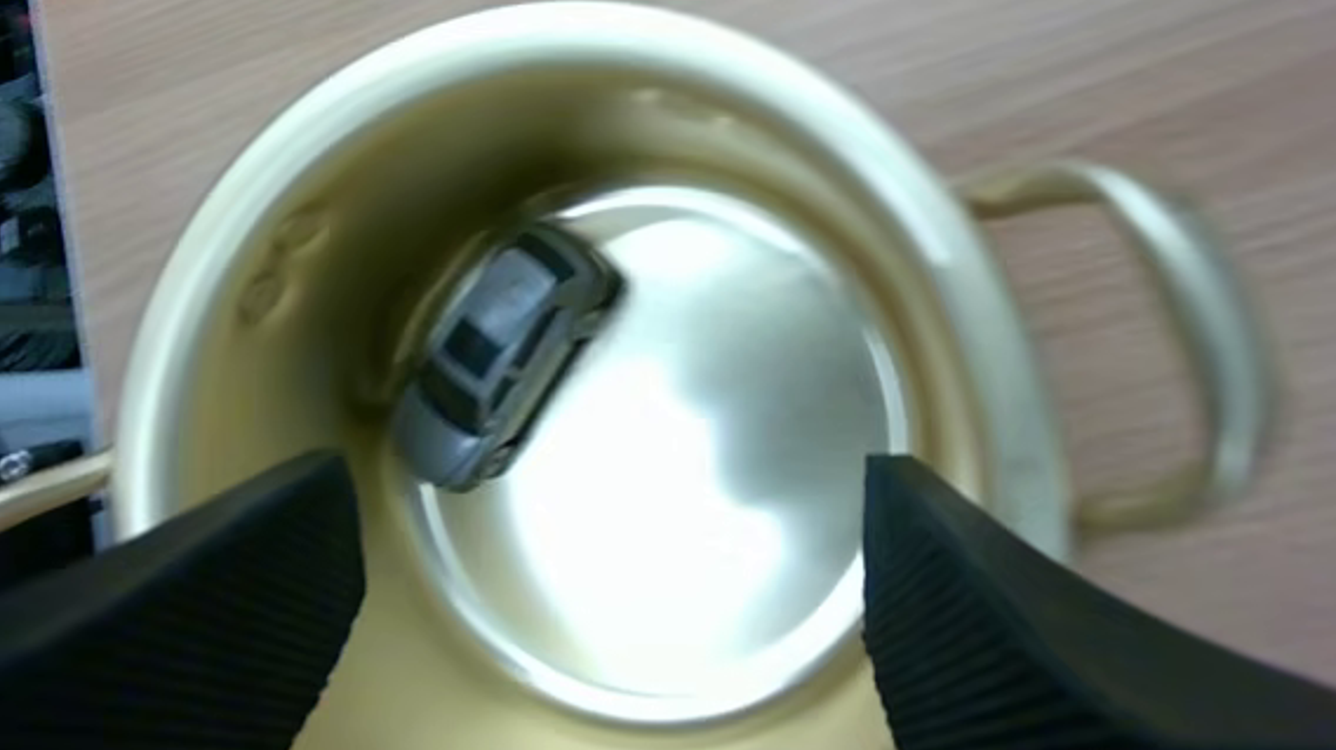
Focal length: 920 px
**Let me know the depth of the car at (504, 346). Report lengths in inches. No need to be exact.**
Close to 8 in.

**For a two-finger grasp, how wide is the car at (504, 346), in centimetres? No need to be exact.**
Around 3 cm across.

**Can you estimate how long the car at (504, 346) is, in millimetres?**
My estimate is 68 mm.

